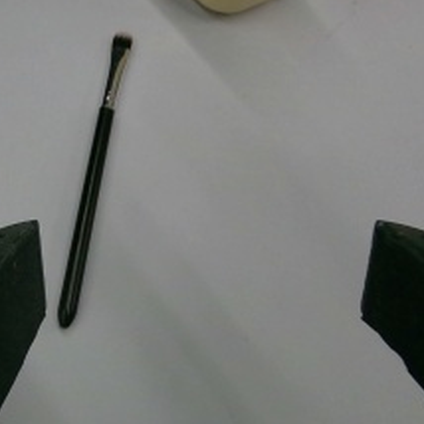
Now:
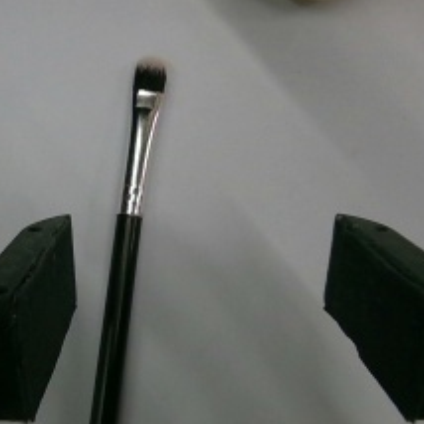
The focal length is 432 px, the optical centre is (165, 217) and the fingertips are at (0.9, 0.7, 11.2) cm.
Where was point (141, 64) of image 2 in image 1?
[117, 35]
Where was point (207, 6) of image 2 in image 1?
[158, 12]
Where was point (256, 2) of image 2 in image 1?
[186, 12]
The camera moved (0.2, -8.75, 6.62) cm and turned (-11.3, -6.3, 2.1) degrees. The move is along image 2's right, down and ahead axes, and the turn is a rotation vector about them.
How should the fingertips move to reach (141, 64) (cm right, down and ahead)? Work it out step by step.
In image 1: (117, 35)
Lens distortion: small
With the camera's turn undone = (117, 35) rotated by (11.3, 6.3, -2.1) degrees = (153, -73)
Shift in y = -73 - 64 = -137 px
Pixels from centre = -73 - 217 = -290 px
Depth = (focal length × move down - pixels from centre × move ahead) / shift = (432 × (-8.75) - (-290) × 6.62) / (-137) = (-3780 - (-1919.8)) / (-137) = -1860.2 / (-137) = 13.6 cm
Right of the camera = (x - centre x) × depth / focal length = (141 - 165) × 13.6 / 432 = -0.8 cm
Down from the camera = (y - centre y) × depth / focal length = (64 - 217) × 13.6 / 432 = -4.8 cm
Offset = (right, down, depth) - fingertips = (-0.8, -4.8, 13.6) - (0.9, 0.7, 11.2) = (-1.7, -5.5, 2.4) cm
If I closed now, would that point be between the fingertips? no
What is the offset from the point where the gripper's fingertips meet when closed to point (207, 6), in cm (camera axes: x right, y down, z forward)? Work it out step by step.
In image 1: (158, 12)
Lens distortion: small
With the camera's turn undone = (158, 12) rotated by (11.3, 6.3, -2.1) degrees = (198, -106)
Shift in y = -106 - 6 = -112 px
Pixels from centre = -106 - 217 = -323 px
Depth = (focal length × move down - pixels from centre × move ahead) / shift = (432 × (-8.75) - (-323) × 6.62) / (-112) = (-3780 - (-2138.26)) / (-112) = -1641.74 / (-112) = 14.7 cm
Right of the camera = (x - centre x) × depth / focal length = (207 - 165) × 14.7 / 432 = 1.4 cm
Down from the camera = (y - centre y) × depth / focal length = (6 - 217) × 14.7 / 432 = -7.2 cm
Offset = (right, down, depth) - fingertips = (1.4, -7.2, 14.7) - (0.9, 0.7, 11.2) = (0.5, -7.9, 3.5) cm
If I closed now, would that point be between the fingertips? no
